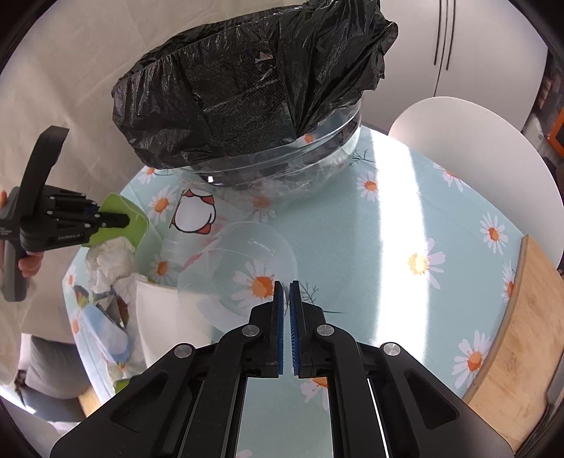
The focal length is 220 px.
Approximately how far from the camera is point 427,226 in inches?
7.77

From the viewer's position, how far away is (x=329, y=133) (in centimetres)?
15.0

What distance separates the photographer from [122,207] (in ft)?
0.672

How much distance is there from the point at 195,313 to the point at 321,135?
0.543ft

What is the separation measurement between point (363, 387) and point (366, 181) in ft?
0.750

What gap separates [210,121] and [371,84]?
3.83 inches

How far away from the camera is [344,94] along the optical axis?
10.1cm

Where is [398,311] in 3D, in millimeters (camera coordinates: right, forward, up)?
(108, 170, -72)

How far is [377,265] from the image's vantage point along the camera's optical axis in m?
0.193

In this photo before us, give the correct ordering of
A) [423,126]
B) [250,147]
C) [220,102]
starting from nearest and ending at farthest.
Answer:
[220,102] < [250,147] < [423,126]

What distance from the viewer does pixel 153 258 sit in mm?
247

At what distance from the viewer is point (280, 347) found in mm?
76

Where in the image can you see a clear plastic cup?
(240, 261)

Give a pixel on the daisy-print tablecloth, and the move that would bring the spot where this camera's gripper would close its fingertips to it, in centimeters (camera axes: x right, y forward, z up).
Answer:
[388, 229], offset (11.0, 7.7, 4.1)

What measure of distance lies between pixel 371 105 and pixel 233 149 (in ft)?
4.402

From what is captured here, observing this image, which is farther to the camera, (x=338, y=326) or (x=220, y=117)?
(x=338, y=326)

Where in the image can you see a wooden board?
(511,338)

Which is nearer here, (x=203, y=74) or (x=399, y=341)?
(x=203, y=74)

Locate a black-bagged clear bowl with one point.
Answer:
(247, 95)

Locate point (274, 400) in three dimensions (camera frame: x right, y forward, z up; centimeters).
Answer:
(-0.6, 15.6, -15.3)

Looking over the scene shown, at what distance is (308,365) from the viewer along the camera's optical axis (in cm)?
6.5
